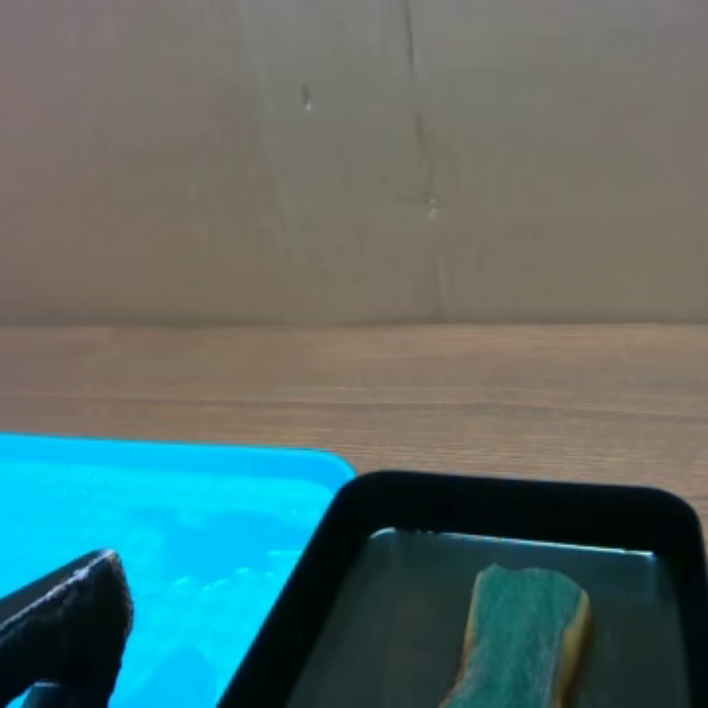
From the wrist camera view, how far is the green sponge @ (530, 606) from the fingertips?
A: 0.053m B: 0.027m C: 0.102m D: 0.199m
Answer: D
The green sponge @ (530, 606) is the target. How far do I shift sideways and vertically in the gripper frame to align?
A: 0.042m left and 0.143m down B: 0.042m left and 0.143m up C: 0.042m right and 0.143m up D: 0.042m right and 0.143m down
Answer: D
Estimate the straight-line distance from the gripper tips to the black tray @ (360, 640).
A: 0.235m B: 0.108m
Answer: A
